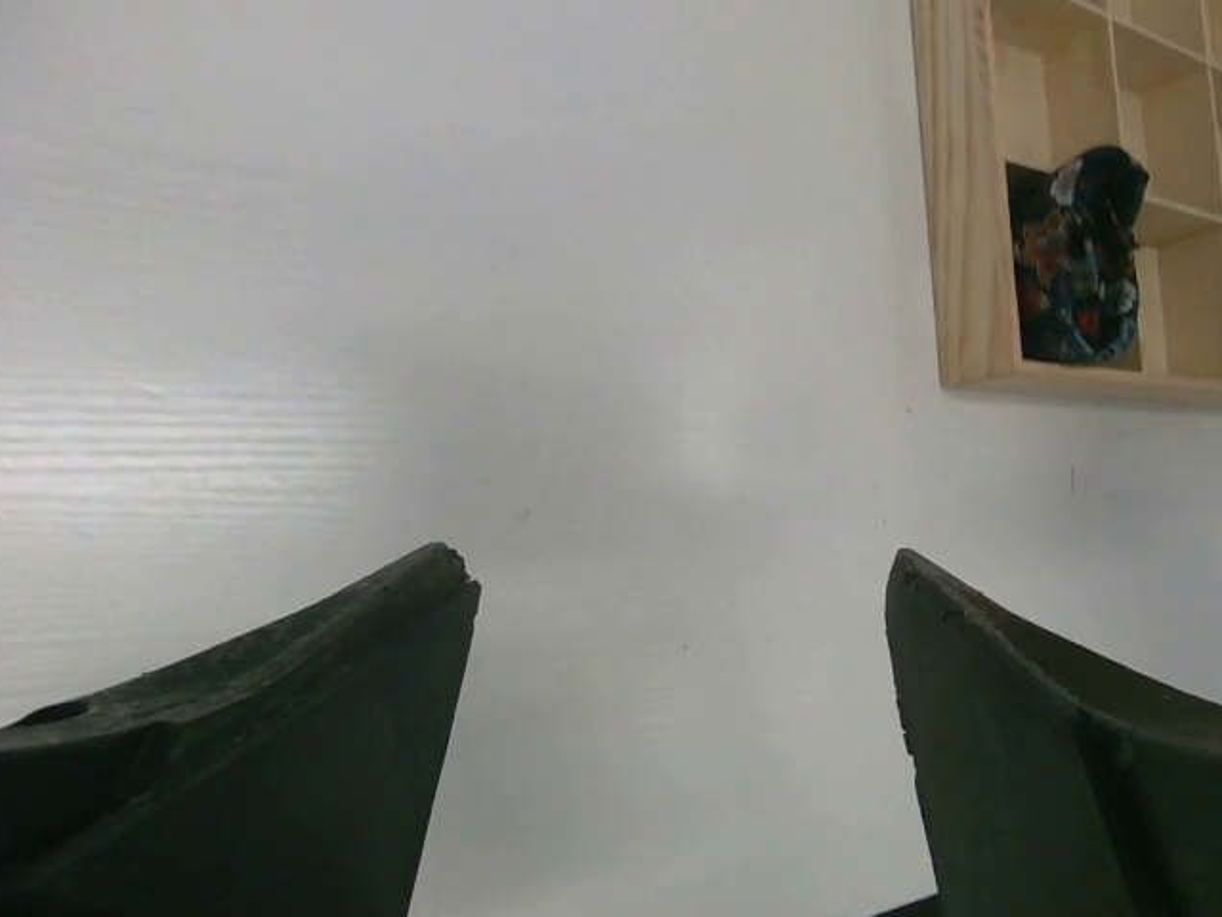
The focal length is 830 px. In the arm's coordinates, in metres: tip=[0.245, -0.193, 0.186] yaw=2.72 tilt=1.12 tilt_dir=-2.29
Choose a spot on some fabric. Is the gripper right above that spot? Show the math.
Fabric: pixel (1074, 209)
Spot straight below the gripper: (434, 574)
Gap right in the image ≈ 0.281 m
Gap up in the image ≈ 0.183 m
Image right, in the arm's axes = (cos(yaw), sin(yaw)) = (cos(2.72), sin(2.72)) = (-0.912, 0.409)
Image up, in the arm's axes = (-sin(yaw), cos(yaw)) = (-0.409, -0.912)
Move = gap right × image right + gap up × image up = 0.281 × (-0.912, 0.409) + 0.183 × (-0.409, -0.912) = (-0.331, -0.052) m
Target = tip + move = (0.245, -0.193) + (-0.331, -0.052) = (-0.086, -0.245) m
Length of the move = √((-0.331)² + (-0.052)²) = 0.335 m
Lined up (within 0.02 m)? 0.335 ≥ 0.02, so no
